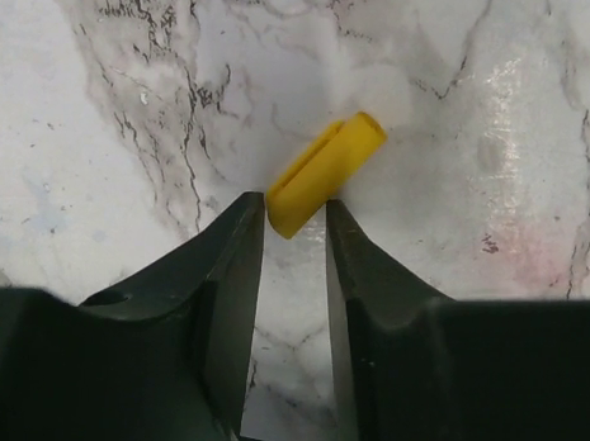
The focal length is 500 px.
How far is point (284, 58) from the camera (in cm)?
13.7
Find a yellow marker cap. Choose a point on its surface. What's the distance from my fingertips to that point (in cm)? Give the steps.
Where the fingertips would meet: at (289, 213), depth ≈ 14.9 cm
Yellow marker cap: at (339, 151), depth ≈ 14.0 cm
Ahead = object depth - fingertip depth = 14.0 - 14.9 = -0.9 cm
Right of the fingertips ≈ 1.4 cm
Down from the fingertips ≈ -1.8 cm
Straight-line distance = √(ahead² + right² + down²) = √((-0.9)² + 1.4² + (-1.8)²) = 2.5 cm
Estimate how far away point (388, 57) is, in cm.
13.5
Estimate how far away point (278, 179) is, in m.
0.150
